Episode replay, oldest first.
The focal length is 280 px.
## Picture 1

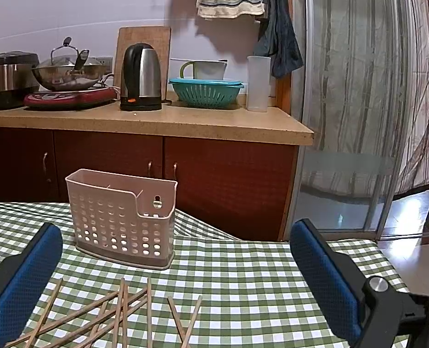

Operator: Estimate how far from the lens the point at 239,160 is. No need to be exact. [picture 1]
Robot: 0.78 m
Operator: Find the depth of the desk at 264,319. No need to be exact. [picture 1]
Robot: 0.37 m
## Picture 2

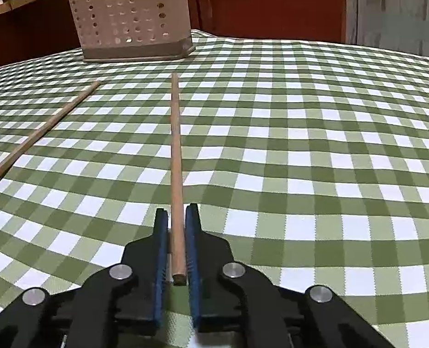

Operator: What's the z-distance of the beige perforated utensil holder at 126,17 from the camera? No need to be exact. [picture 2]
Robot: 0.32 m
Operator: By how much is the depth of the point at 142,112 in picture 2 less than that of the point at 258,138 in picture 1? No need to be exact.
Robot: 0.50 m
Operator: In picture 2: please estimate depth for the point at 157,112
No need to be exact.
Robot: 0.23 m
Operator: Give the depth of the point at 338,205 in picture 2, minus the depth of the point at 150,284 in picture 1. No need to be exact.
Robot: -0.27 m
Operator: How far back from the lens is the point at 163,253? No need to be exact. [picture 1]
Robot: 0.45 m
